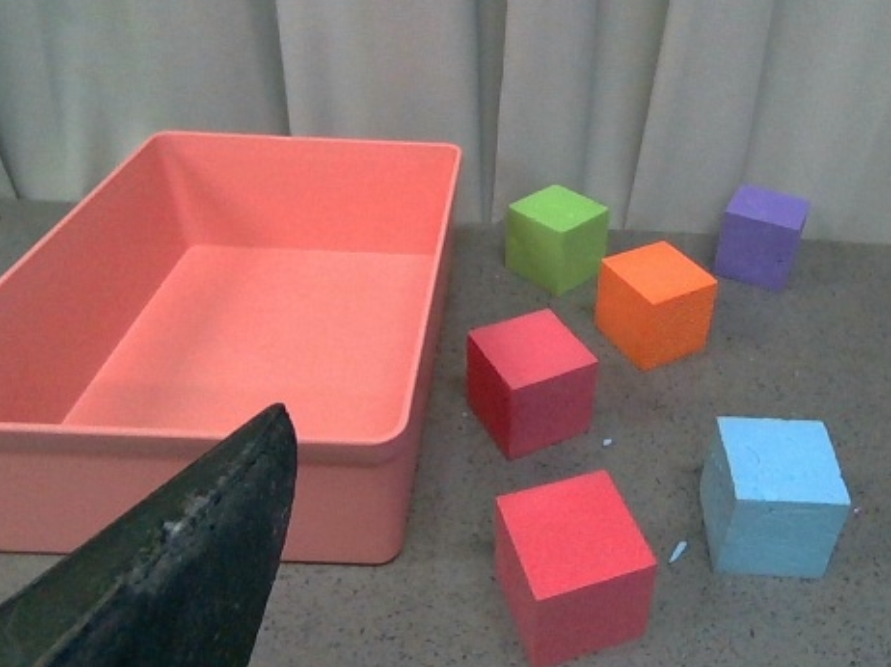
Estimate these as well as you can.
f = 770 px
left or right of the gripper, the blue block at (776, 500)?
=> Right.
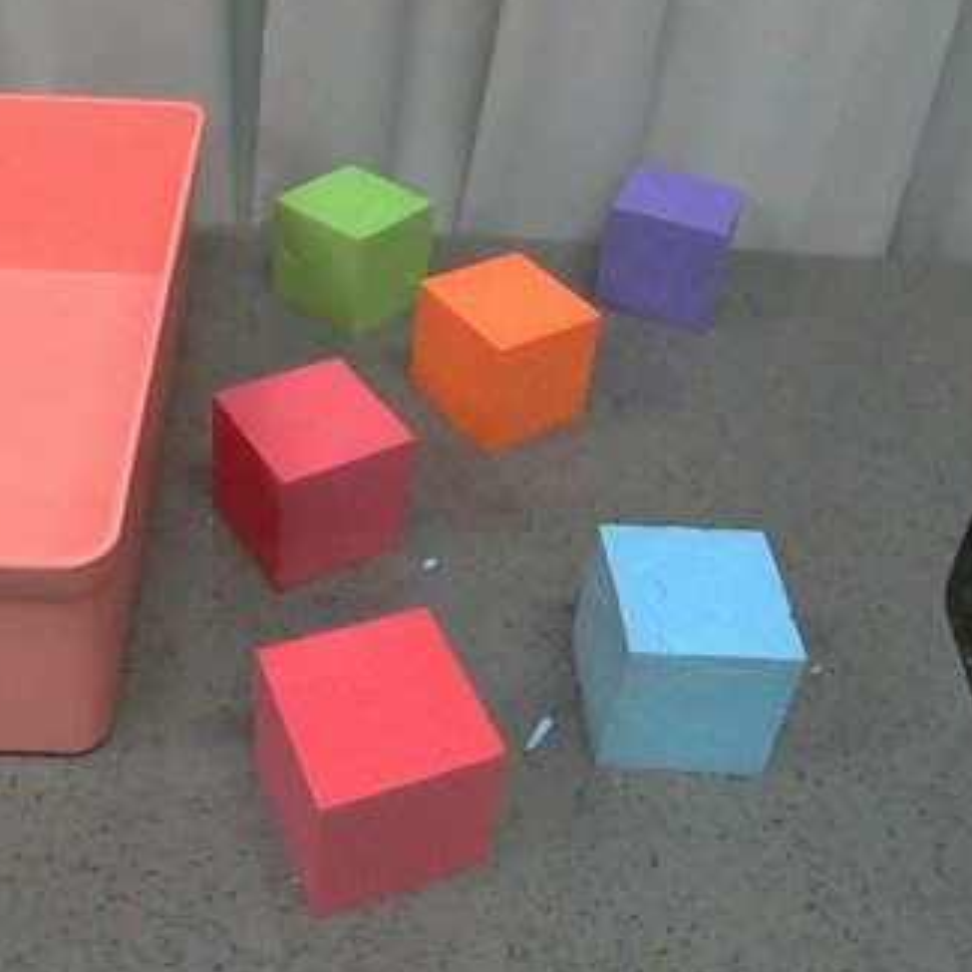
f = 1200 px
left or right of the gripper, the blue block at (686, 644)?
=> Right.
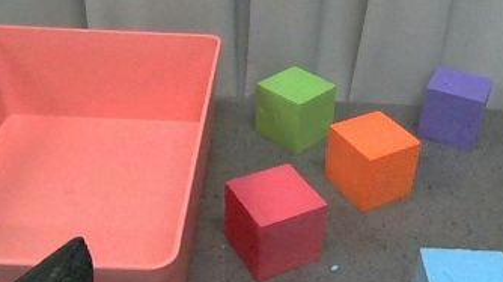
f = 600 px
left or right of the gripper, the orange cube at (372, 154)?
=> Right.
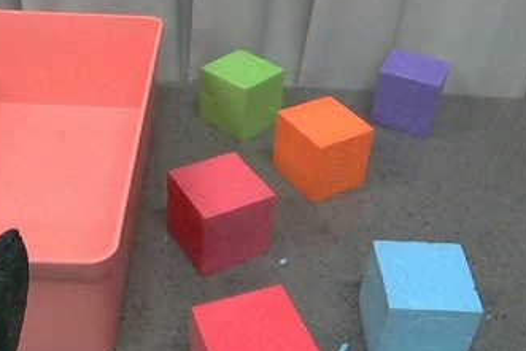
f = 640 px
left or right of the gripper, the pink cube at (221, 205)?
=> Left.
